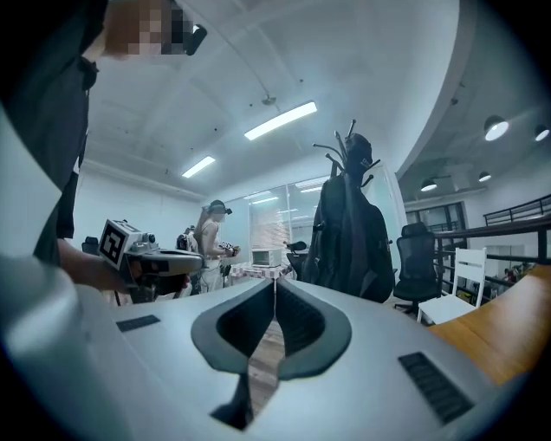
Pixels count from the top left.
- For the log: distance between the spot at (371, 194) and the spot at (370, 260) in meters? Roughly is fine. Just the number.
= 3.1
- How far from the camera would you say the spot at (178, 136) is in meters? Roughly is fine. Just the number.
= 2.5
- How far back is the spot at (371, 194) relative to the spot at (370, 260), as seen by the camera in meters? Roughly is fine. Just the number.
= 2.3
